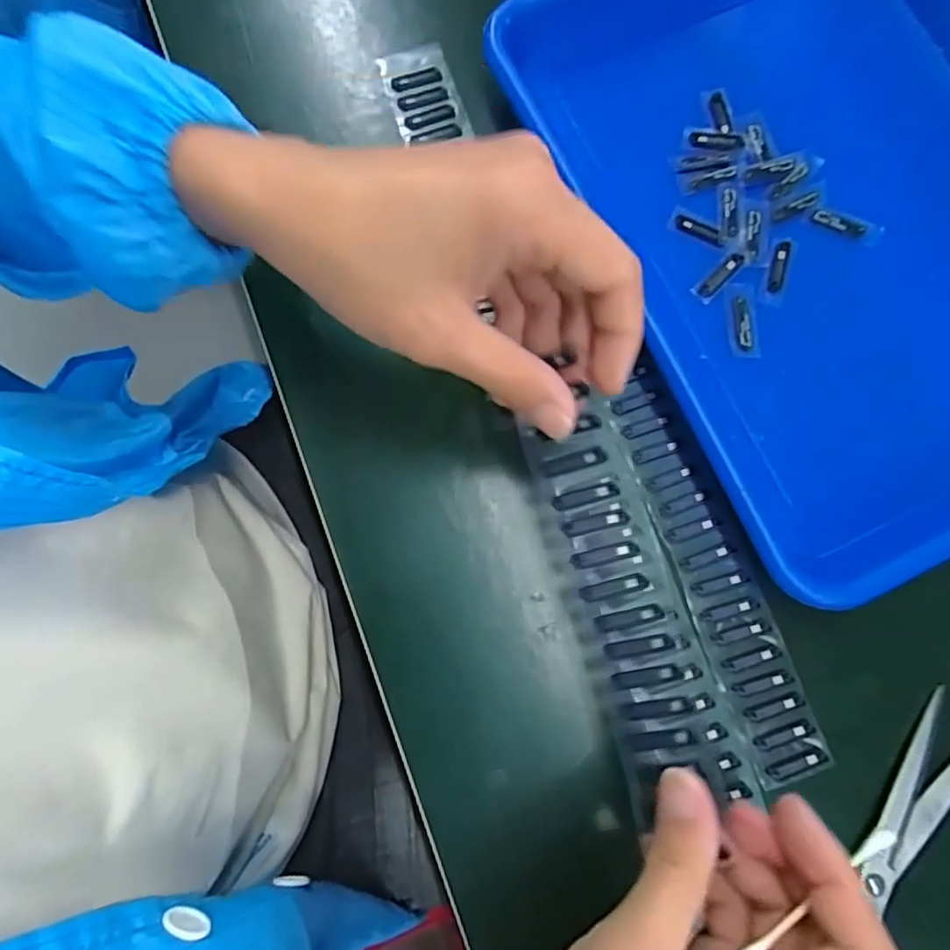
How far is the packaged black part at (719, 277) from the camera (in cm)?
30.7
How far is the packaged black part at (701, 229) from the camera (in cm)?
31.3
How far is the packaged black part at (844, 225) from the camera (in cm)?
31.3
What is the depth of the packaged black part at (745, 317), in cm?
30.3
